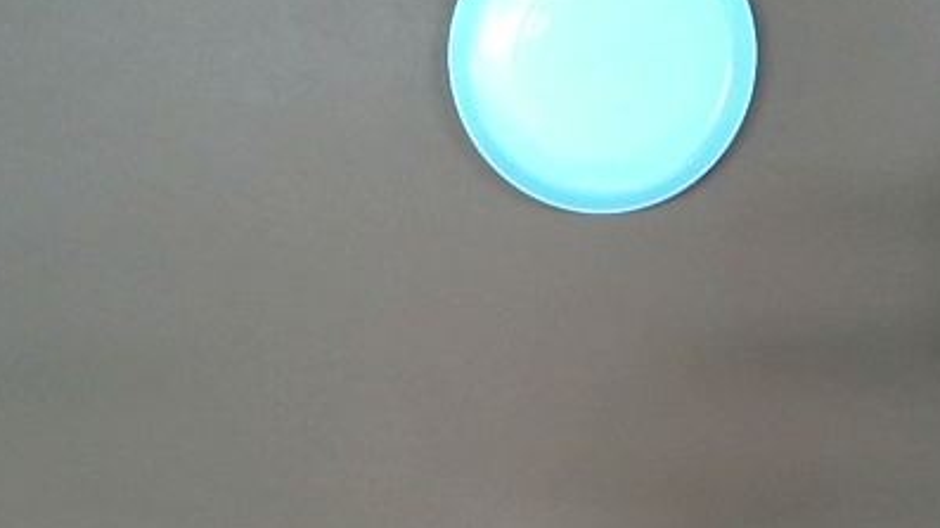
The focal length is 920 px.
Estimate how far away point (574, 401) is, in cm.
61.8
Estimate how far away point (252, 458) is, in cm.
63.9
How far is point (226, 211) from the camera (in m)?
0.601
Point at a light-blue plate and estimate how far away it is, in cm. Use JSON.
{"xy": [604, 22], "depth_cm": 55.5}
